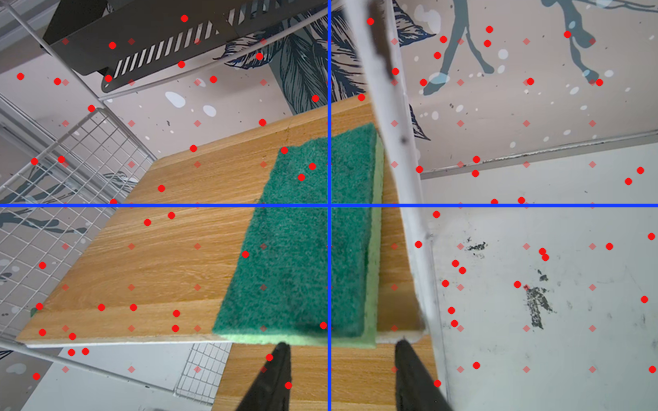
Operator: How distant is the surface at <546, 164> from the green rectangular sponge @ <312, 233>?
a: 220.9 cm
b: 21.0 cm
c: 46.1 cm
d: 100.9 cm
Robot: c
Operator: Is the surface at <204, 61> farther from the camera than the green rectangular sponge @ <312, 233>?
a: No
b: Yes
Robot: b
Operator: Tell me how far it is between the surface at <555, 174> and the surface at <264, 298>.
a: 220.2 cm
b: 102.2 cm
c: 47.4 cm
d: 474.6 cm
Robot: c
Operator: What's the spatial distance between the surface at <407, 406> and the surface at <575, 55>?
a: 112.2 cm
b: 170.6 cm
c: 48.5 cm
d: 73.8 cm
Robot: c
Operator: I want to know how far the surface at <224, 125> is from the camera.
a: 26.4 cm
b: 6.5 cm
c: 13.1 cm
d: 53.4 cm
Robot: d
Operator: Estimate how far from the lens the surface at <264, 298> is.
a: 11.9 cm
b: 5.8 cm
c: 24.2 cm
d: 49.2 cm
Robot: a
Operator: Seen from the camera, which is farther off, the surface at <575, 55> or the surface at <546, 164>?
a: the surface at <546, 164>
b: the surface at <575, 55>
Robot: a
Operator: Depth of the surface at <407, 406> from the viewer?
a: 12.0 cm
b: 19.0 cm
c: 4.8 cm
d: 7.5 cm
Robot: d
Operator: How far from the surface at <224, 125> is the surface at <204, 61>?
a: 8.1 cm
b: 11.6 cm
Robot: b
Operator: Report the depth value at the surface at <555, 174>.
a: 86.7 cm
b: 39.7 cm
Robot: b
